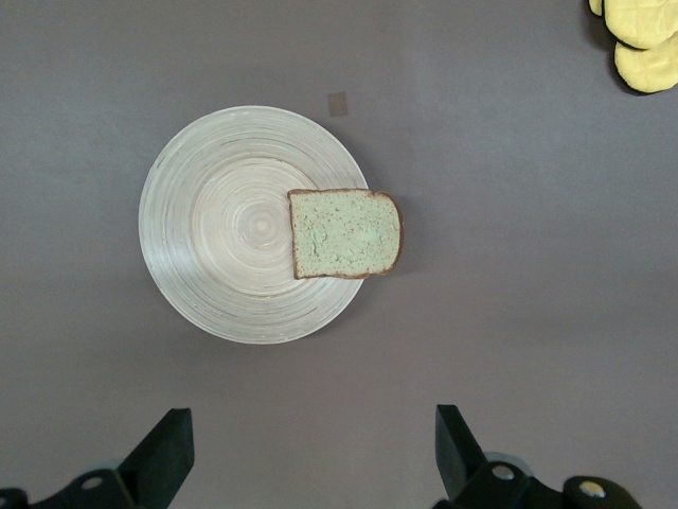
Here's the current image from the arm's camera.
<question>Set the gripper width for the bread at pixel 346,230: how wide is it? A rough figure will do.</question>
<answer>5 in</answer>
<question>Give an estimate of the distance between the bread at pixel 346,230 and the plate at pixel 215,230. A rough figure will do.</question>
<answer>7 in</answer>
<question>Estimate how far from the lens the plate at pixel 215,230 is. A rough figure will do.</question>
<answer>22 in</answer>
